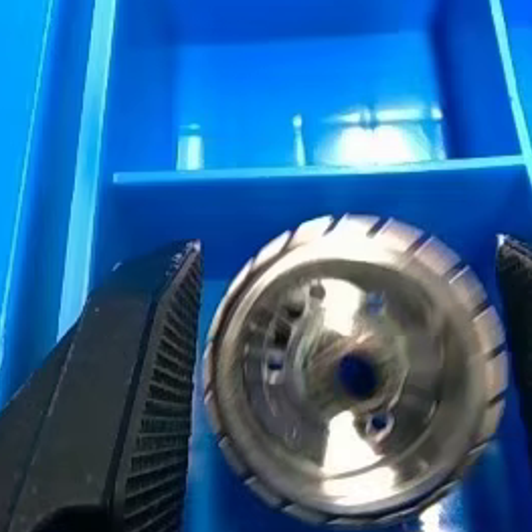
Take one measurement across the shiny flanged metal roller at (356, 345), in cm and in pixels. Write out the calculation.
Physical size ~ 3.7 cm
Opposite edges: (356, 215), (356, 524)
Apparent size = 524 - 215 = 309 px
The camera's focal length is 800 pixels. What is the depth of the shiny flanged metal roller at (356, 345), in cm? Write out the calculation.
Depth = focal length * physical size / apparent size = 800 * 3.7 / 309 = 9.6 cm
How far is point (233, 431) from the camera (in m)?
0.10
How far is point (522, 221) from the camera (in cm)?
11.0
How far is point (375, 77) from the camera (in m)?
0.15
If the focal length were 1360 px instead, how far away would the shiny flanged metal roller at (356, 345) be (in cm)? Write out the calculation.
Depth = focal length * physical size / apparent size = 1360 * 3.7 / 309 = 16.3 cm
